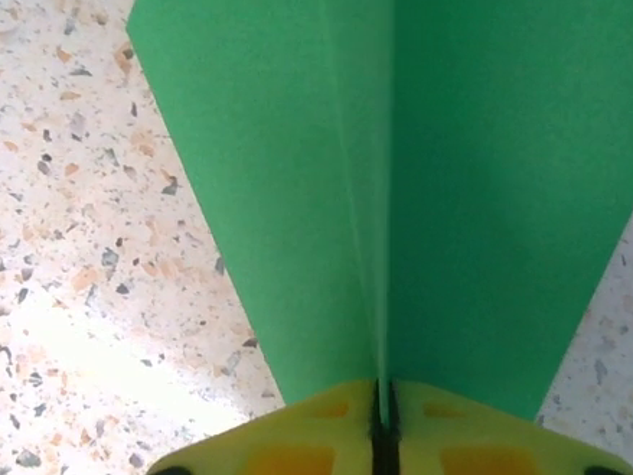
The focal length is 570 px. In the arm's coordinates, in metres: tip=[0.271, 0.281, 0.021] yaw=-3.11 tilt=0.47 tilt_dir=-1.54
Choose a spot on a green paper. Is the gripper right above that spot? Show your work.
Green paper: pixel (534, 7)
Spot straight below the gripper: (385, 385)
Offset right in the picture ~ 0.027 m
Offset up in the picture ~ 0.069 m
Picture right, in the arm's axes = (cos(yaw), sin(yaw)) = (cos(-3.11), sin(-3.11)) = (-1.000, -0.032)
Picture up, in the arm's axes = (-sin(yaw), cos(yaw)) = (0.032, -1.000)
Move = offset right * picture right + offset up * picture up = 0.027 * (-1.000, -0.032) + 0.069 * (0.032, -1.000) = (-0.025, -0.070) m
New position = tip + move = (0.271, 0.281) + (-0.025, -0.070) = (0.246, 0.211) m
Length of the move = sqrt((-0.025)**2 + (-0.070)**2) = 0.074 m
Lined up (within 0.02 m)? 0.074 >= 0.02, so no
